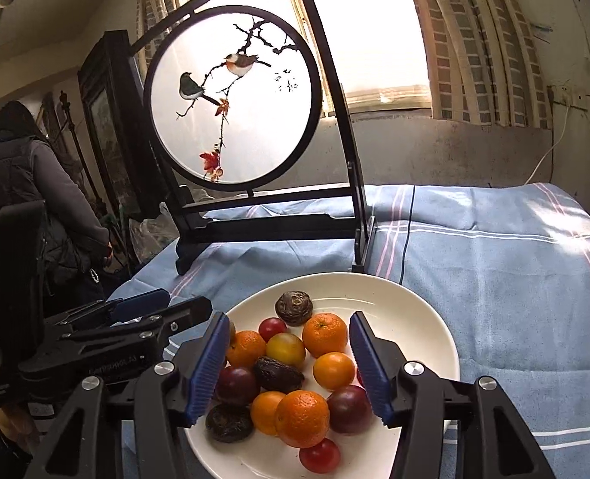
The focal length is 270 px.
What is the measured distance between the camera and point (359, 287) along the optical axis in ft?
0.961

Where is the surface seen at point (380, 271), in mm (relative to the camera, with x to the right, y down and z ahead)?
(116, 43, 346)

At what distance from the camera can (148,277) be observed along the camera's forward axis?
1.577 feet

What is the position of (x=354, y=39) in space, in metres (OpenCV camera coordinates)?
(0.229, -0.769, 0.783)

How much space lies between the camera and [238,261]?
444mm

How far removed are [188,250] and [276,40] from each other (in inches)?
16.20

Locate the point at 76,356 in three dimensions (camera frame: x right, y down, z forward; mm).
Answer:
(-103, 54, 83)

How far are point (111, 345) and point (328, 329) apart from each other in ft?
0.602

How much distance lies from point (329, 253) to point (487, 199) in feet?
1.104

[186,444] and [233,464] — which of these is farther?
[186,444]

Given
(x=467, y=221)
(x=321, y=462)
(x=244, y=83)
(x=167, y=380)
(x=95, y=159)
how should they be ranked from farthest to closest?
(x=95, y=159) > (x=467, y=221) > (x=244, y=83) > (x=321, y=462) > (x=167, y=380)

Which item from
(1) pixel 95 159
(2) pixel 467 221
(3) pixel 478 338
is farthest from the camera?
(1) pixel 95 159

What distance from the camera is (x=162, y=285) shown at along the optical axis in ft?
1.490

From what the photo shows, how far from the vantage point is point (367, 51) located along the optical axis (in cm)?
79.2

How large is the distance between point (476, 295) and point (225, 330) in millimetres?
285

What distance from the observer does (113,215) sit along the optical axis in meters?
1.665

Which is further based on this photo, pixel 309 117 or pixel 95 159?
pixel 95 159

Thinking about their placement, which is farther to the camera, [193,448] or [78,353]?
[193,448]

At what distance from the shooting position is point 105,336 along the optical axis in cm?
10.8

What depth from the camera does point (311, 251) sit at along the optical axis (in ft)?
1.423

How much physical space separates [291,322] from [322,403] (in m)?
0.138

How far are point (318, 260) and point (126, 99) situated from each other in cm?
152.9

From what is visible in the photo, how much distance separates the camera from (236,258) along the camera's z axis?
18.19 inches
